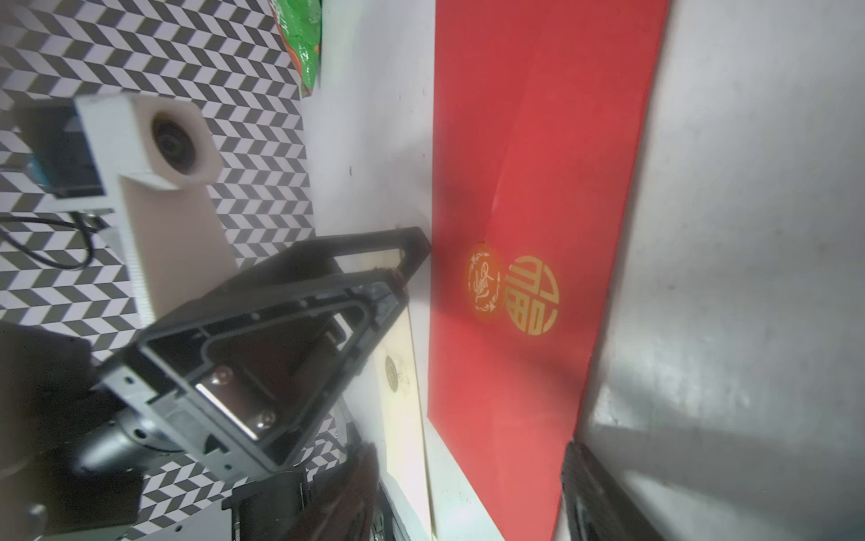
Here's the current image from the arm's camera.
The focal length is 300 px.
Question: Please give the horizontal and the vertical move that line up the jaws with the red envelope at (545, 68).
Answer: Go 26 mm to the right and 101 mm up.

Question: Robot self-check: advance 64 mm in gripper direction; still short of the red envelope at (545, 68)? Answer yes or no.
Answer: no

